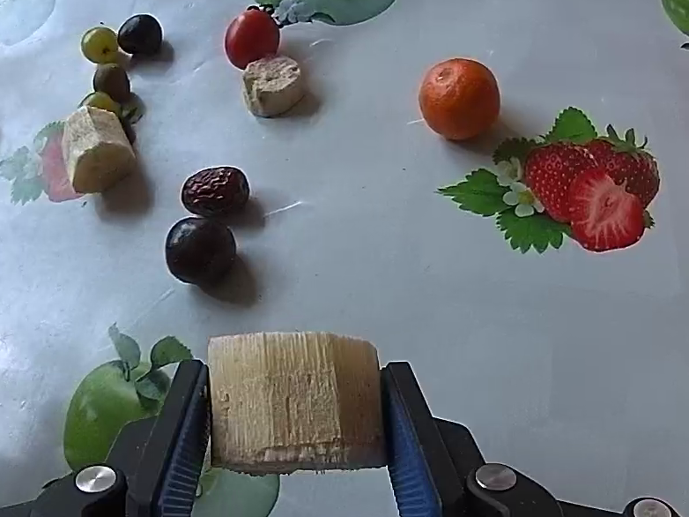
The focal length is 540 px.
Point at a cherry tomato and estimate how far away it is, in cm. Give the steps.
Location: (255, 36)
Endpoints: (225, 47), (276, 23)
Size in pixels = √((276 - 225)² + (47 - 23)²) = 56 px
Real size ≈ 3.0 cm
Depth = focal length · real size / size in pixels = 540 · 3.0 / 56 = 28.9 cm
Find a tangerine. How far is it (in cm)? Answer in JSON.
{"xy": [460, 100], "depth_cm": 21.0}
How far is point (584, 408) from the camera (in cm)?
15.7
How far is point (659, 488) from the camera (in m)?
0.134
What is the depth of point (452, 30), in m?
0.268
